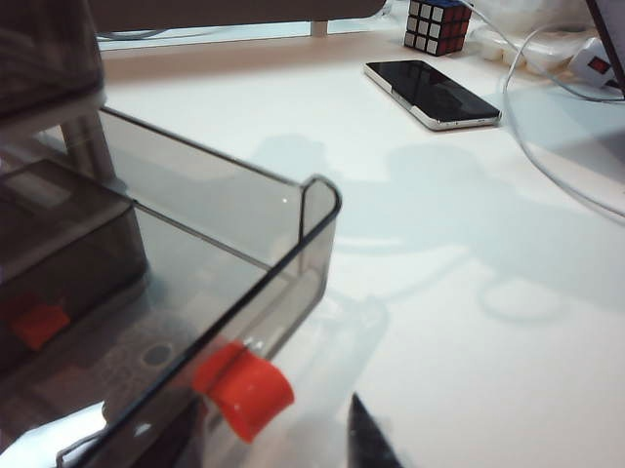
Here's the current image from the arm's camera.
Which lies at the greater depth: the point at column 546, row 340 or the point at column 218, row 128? the point at column 218, row 128
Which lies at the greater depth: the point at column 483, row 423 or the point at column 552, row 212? the point at column 552, row 212
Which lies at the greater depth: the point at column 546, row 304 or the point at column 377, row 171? the point at column 377, row 171
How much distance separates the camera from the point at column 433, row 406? about 7.3 inches
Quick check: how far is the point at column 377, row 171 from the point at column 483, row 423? about 8.1 inches
